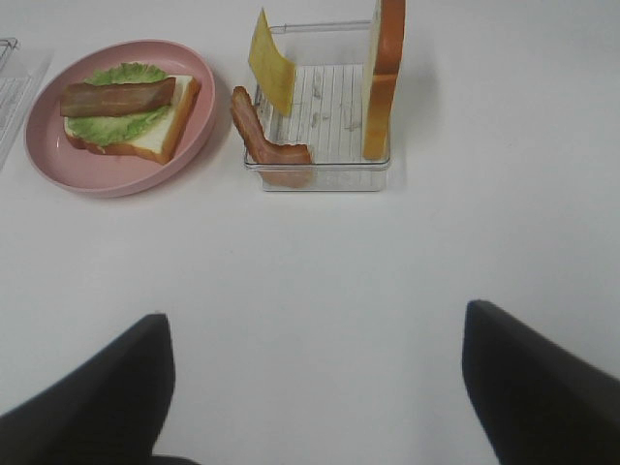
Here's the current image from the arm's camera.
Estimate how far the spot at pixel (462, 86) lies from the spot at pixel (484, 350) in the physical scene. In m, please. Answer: It's about 0.455 m.
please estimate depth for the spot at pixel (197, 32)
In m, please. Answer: It's roughly 0.608 m from the lens.
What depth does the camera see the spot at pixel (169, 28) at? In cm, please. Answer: Maybe 61.8 cm.
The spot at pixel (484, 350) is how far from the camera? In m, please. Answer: 0.107 m or so.
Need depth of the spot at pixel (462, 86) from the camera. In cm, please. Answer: It's 51.3 cm away.
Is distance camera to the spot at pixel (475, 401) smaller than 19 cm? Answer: Yep
